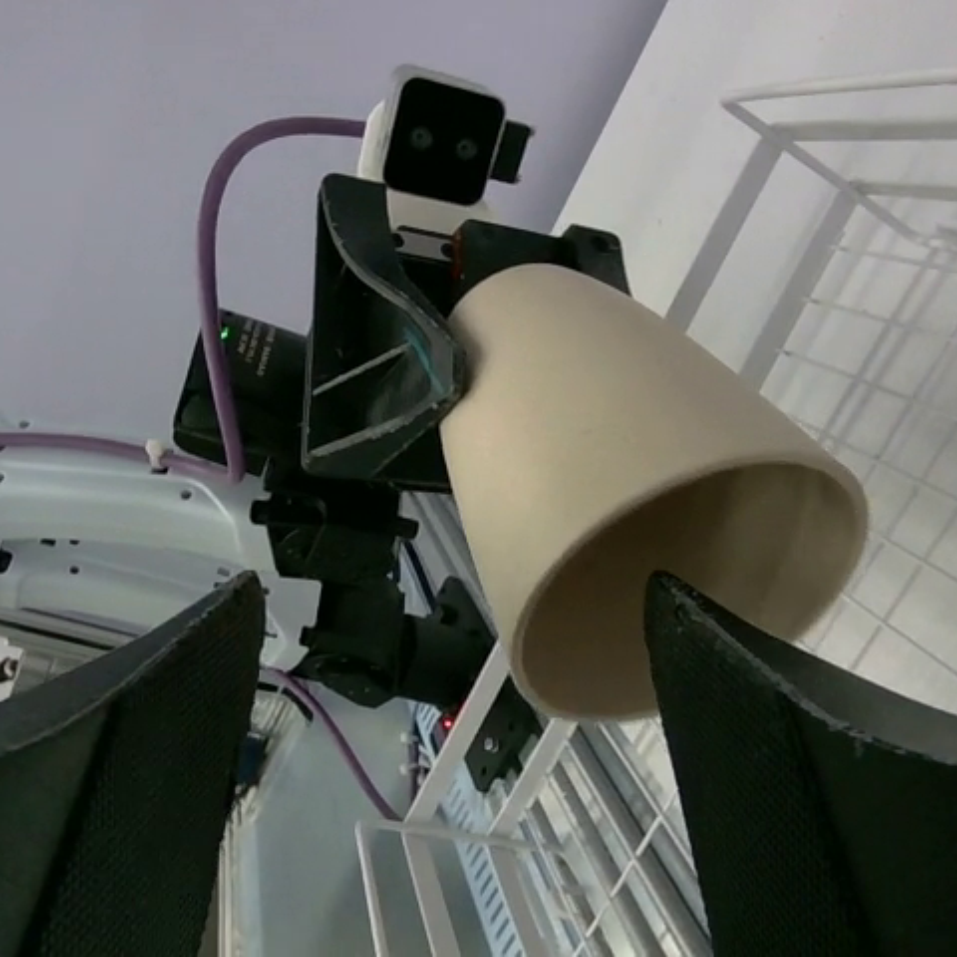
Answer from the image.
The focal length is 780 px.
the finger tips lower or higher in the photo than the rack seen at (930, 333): Lower
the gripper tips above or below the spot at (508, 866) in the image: Above
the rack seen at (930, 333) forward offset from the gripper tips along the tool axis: 195 millimeters
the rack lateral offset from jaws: Right: 215 millimeters
